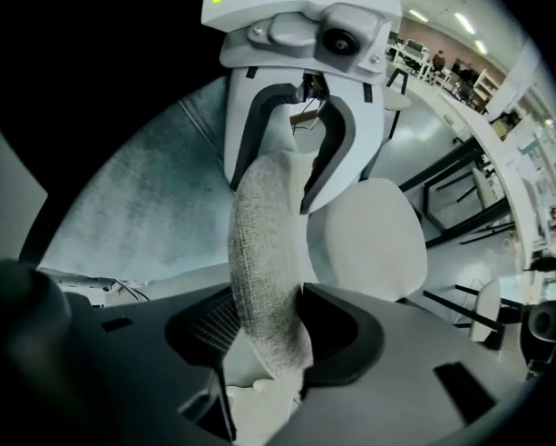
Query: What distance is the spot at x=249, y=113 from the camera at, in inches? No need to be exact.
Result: Somewhere near 3 in.
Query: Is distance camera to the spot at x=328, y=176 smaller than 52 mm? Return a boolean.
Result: False
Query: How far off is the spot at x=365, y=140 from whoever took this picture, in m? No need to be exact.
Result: The spot at x=365, y=140 sits about 0.06 m away.
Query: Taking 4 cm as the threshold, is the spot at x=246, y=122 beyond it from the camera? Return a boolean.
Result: True
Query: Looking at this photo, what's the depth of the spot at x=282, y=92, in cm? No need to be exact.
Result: 6 cm or so.
